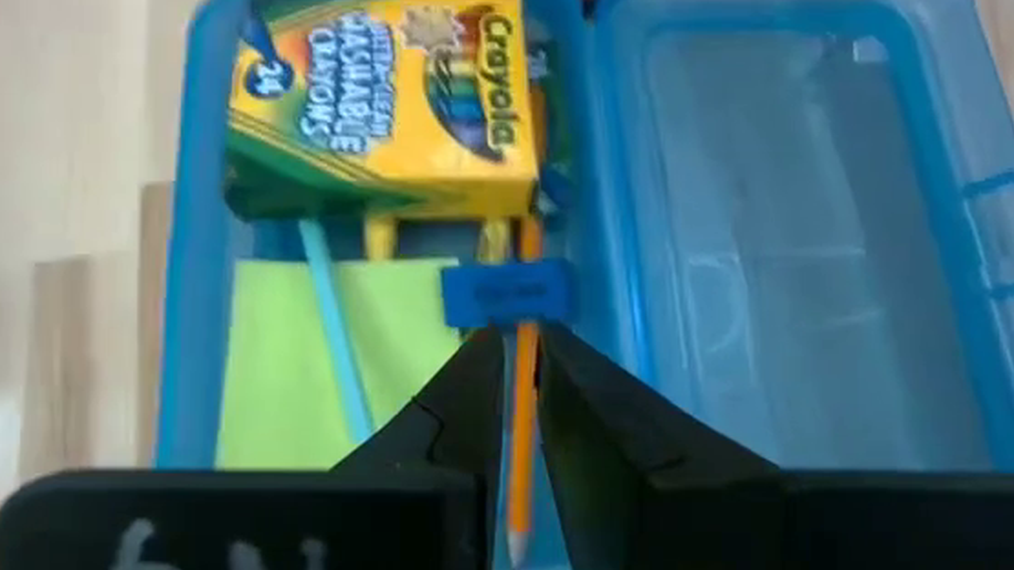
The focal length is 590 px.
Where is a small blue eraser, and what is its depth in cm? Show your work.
Position in the image: (508, 291)
Edge pixels: (444, 299), (572, 288)
Size in the image = sqrt((572 - 444)^2 + (299 - 288)^2) = 128 px
Real size: about 4.2 cm
Distance = focal length * real size / size in the image = 590 * 4.2 / 128 = 19.4 cm
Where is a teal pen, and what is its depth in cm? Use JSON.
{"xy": [333, 348], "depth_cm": 18.8}
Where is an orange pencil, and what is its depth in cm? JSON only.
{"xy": [517, 468], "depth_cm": 18.7}
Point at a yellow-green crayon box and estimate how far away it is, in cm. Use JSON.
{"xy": [377, 101], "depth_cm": 18.4}
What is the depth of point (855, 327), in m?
0.203
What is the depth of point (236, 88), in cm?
18.6
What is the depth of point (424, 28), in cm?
19.1
